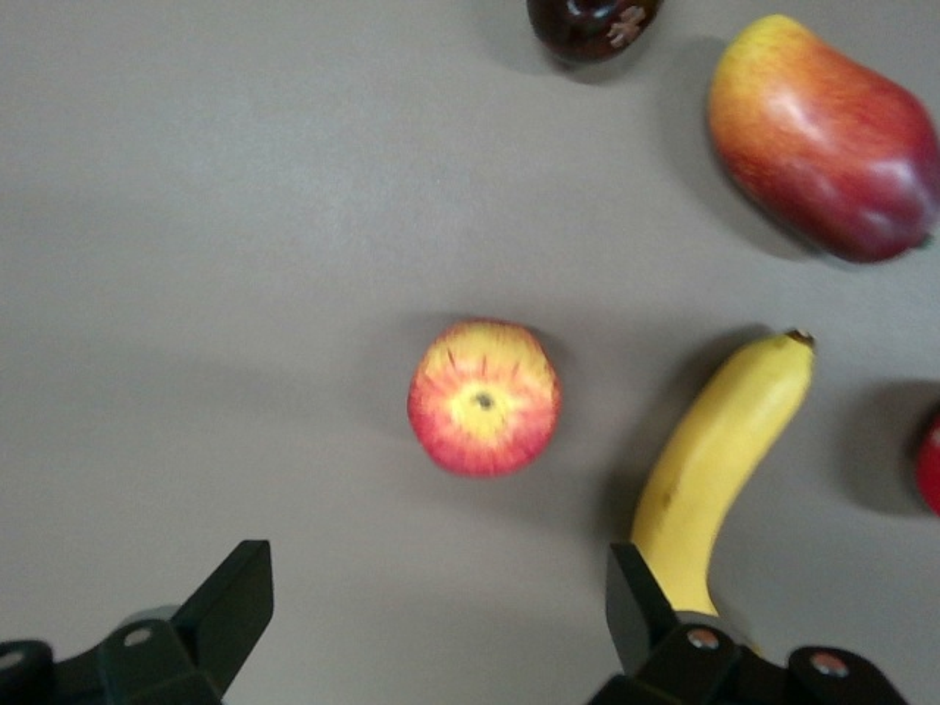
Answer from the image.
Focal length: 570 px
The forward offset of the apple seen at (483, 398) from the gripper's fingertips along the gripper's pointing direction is 9.3 centimeters.
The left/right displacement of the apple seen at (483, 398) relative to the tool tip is 1.4 centimeters right.
